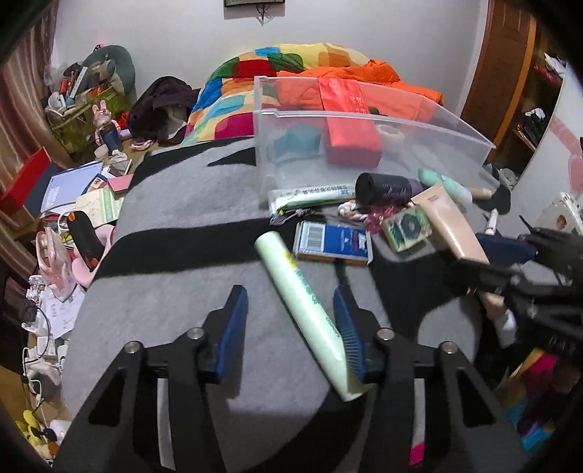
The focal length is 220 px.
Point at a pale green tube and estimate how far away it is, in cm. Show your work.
Position in the image: (320, 334)
Edge pixels: (296, 323), (323, 308)
Apparent size = sqrt((323 - 296)^2 + (323 - 308)^2) = 31 px
True size: about 1.5 cm
Depth = focal length * true size / apparent size = 220 * 1.5 / 31 = 10.6 cm
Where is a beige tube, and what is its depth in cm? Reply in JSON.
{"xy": [438, 206], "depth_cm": 14.7}
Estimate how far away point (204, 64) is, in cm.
119.4
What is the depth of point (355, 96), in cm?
22.8
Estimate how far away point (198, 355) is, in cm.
6.5
